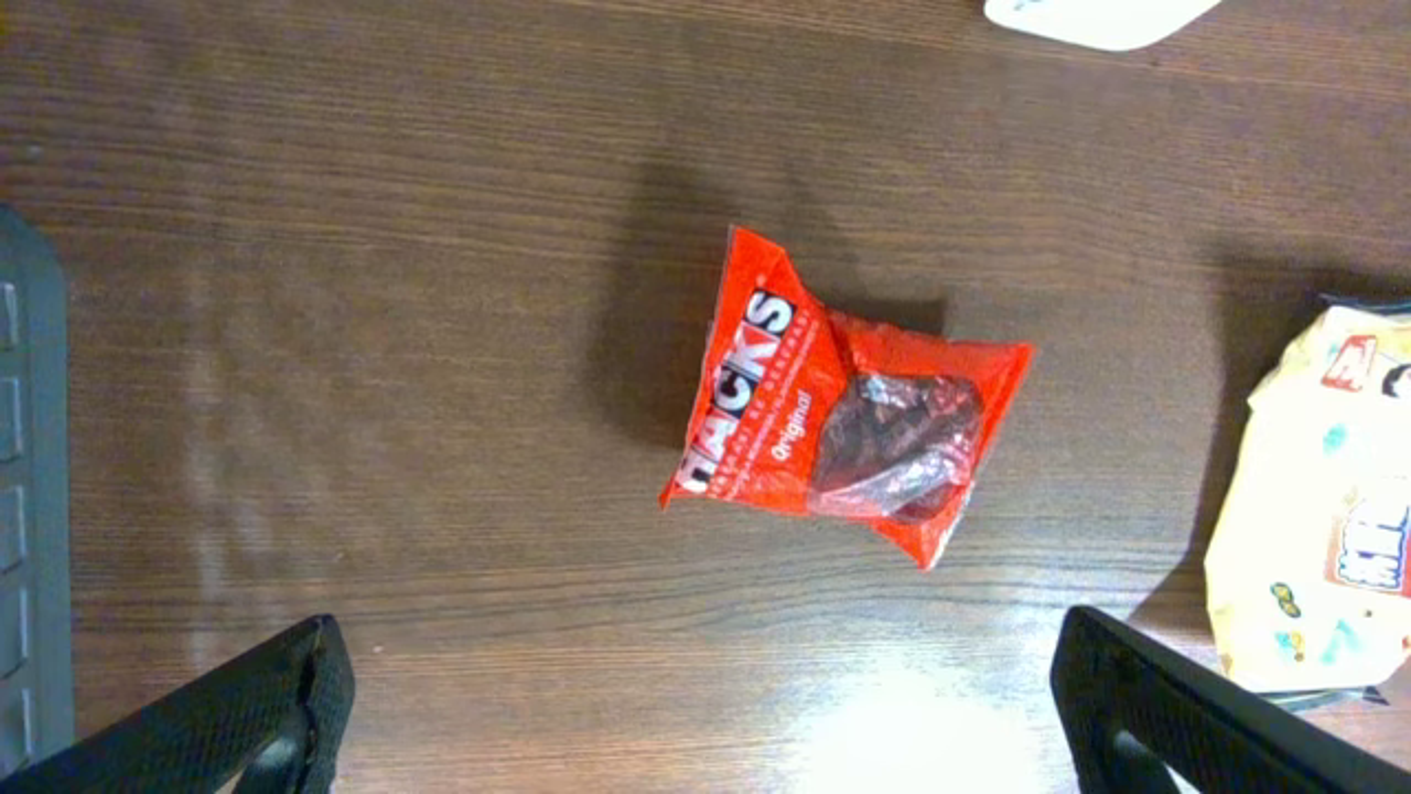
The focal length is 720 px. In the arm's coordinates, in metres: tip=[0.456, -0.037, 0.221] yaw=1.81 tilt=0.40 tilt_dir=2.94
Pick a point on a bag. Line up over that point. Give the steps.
Bag: pixel (849, 406)
Spot straight below the gripper: (616, 421)
Error right in the picture: about 0.097 m
Error up in the picture: about 0.010 m
Picture right, in the arm's axes = (cos(yaw), sin(yaw)) = (cos(1.81), sin(1.81)) = (-0.237, 0.972)
Picture up, in the arm's axes = (-sin(yaw), cos(yaw)) = (-0.972, -0.237)
Move = error right * picture right + error up * picture up = 0.097 * (-0.237, 0.972) + 0.010 * (-0.972, -0.237) = (-0.033, 0.092) m
Target = tip + move = (0.456, -0.037) + (-0.033, 0.092) = (0.423, 0.055) m
Length of the move = sqrt((-0.033)^2 + 0.092^2) = 0.098 m
Already lined up (within 0.02 m)? 0.098 >= 0.02, so no
